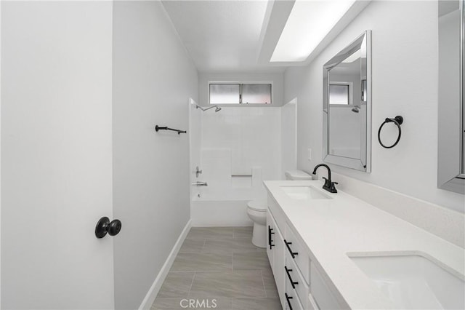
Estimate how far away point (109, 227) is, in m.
0.691
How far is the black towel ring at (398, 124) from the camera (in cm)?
109.3
